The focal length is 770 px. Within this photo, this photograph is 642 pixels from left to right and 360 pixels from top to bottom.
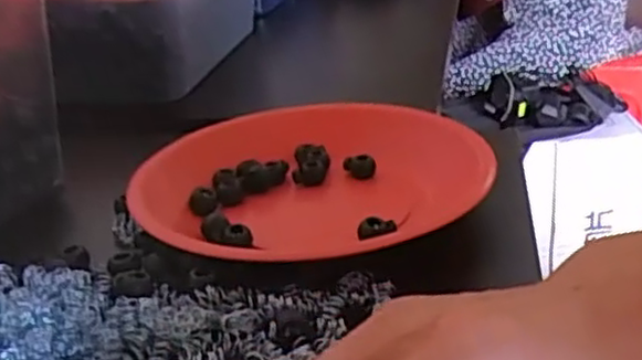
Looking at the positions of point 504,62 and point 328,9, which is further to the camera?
point 504,62

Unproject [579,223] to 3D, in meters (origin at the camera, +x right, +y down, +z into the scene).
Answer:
(0.440, 0.074, 1.295)

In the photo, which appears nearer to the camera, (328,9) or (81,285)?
(81,285)

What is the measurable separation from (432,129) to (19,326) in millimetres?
257

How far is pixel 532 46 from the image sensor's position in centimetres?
160.1

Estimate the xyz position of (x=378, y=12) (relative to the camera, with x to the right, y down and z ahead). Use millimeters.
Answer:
(80, -233, 1069)

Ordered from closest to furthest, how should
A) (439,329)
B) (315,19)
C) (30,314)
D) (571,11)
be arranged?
(439,329)
(30,314)
(315,19)
(571,11)

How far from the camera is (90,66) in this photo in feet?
2.135

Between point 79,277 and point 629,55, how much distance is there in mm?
1560

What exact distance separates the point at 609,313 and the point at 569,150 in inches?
44.32

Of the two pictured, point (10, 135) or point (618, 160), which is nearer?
point (10, 135)

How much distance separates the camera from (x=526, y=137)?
4.098 feet

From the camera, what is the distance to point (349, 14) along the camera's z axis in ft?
3.447

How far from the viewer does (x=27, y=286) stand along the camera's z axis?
1.086 feet

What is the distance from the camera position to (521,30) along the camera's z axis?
5.351 ft

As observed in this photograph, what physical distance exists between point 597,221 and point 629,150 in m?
0.131

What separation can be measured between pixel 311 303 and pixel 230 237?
7.8 centimetres

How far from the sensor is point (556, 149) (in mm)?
1245

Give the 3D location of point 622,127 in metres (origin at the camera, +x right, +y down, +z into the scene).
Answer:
(0.509, -0.088, 1.278)

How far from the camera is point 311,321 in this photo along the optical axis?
32.3 centimetres

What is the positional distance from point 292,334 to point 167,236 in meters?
0.089

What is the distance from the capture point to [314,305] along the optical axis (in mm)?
337

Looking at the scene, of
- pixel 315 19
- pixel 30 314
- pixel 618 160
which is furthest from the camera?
pixel 618 160
